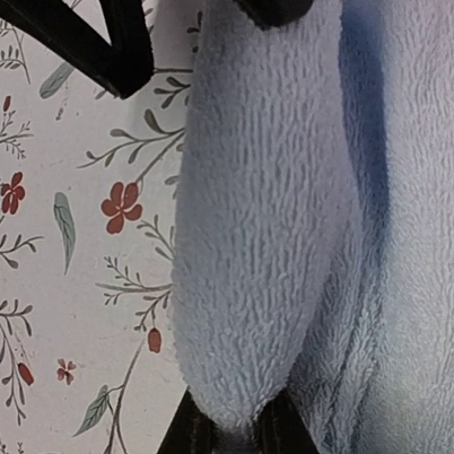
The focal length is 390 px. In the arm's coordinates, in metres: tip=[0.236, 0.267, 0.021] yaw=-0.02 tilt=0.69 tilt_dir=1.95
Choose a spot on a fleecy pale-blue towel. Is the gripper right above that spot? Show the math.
Fleecy pale-blue towel: pixel (384, 223)
Spot straight below the gripper: (237, 394)
Gap right in the picture ≈ 0.039 m
Gap up in the picture ≈ 0.044 m
Picture right, in the arm's axes = (cos(yaw), sin(yaw)) = (cos(-0.02), sin(-0.02)) = (1.000, -0.020)
Picture up, in the arm's axes = (-sin(yaw), cos(yaw)) = (0.020, 1.000)
Move = gap right · picture right + gap up · picture up = 0.039 · (1.000, -0.020) + 0.044 · (0.020, 1.000) = (0.040, 0.043) m
New position = tip + move = (0.236, 0.267) + (0.040, 0.043) = (0.276, 0.310) m
Distance to move = √(0.040² + 0.043²) = 0.059 m
Lined up (within 0.02 m)? 0.059 ≥ 0.02, so no
